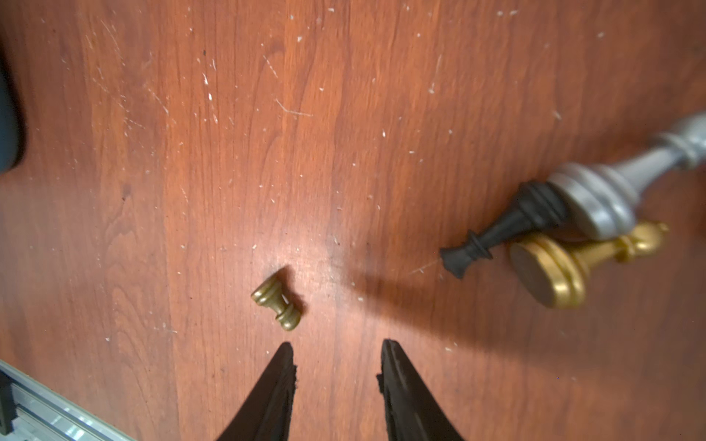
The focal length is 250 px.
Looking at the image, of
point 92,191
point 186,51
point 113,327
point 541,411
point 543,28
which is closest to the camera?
point 543,28

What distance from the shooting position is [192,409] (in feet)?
0.591

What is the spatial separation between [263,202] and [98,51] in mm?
134

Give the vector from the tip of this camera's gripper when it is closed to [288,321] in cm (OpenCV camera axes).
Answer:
(-2.8, 0.0, 3.4)

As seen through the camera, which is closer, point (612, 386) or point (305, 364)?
point (612, 386)

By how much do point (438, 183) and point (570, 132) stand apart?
0.148ft

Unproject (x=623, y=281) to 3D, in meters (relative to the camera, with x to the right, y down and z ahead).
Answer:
(0.101, 0.021, 0.088)

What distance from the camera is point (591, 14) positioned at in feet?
0.258

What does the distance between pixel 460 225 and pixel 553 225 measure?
29 millimetres

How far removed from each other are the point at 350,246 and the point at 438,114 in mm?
64

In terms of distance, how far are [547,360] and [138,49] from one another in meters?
0.244

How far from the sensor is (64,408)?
0.238 meters

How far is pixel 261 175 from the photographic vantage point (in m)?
0.127

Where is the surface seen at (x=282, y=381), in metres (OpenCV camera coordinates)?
(-0.018, 0.048, 0.077)

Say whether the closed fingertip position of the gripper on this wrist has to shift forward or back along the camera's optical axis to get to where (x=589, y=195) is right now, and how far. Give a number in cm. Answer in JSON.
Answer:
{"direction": "back", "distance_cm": 2.5}

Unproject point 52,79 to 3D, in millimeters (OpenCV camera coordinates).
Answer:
(-190, -84, 162)

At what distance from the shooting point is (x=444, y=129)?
0.320 ft

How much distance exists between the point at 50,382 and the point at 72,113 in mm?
252

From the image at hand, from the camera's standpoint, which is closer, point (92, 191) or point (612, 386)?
point (612, 386)

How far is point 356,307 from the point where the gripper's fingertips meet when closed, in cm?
3.0

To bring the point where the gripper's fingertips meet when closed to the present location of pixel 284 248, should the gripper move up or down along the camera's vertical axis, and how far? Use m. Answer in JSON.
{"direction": "up", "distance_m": 0.035}

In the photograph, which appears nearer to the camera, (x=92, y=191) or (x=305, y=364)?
(x=305, y=364)

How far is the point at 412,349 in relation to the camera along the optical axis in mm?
118

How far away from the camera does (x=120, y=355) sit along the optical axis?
19.6cm

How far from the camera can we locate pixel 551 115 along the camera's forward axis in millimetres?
86

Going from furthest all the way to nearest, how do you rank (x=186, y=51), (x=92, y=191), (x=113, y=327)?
1. (x=113, y=327)
2. (x=92, y=191)
3. (x=186, y=51)

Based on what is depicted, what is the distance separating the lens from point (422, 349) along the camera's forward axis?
116mm
